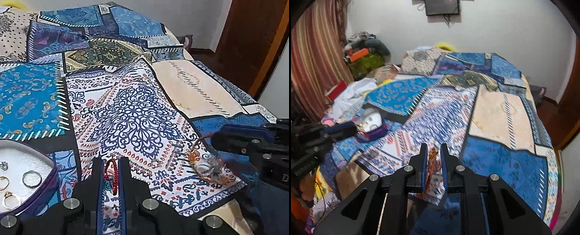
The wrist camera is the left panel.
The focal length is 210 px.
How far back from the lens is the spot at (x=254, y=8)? about 1.605m
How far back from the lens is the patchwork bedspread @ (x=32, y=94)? about 0.303m
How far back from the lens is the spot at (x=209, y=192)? about 0.190m
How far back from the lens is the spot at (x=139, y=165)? about 0.218m
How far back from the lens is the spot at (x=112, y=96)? about 0.323m
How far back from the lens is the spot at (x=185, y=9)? about 1.771m
